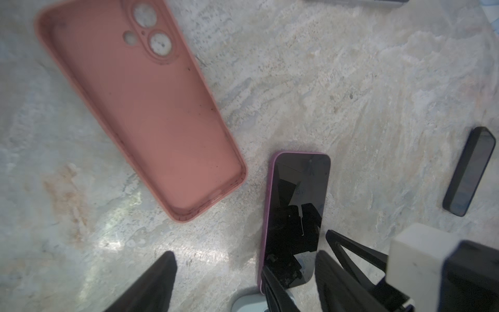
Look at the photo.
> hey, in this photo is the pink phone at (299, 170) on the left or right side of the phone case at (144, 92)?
right
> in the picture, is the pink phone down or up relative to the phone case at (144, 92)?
down
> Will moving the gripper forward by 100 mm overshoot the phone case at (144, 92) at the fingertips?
Yes.
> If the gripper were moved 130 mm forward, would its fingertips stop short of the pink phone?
No.
